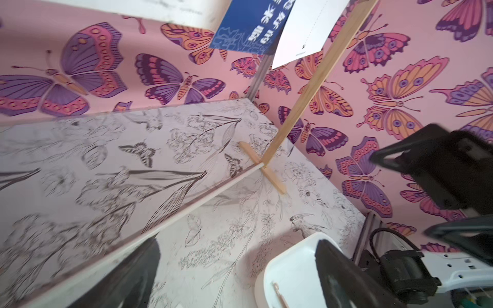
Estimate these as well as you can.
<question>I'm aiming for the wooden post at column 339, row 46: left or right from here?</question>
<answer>right</answer>
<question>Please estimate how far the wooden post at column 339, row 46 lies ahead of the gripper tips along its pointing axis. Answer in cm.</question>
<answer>32.8 centimeters</answer>
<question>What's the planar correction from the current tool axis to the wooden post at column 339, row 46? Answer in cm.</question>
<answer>20.0 centimeters right and 10.6 centimeters up</answer>
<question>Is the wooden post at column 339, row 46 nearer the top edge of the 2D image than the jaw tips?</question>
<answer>yes</answer>
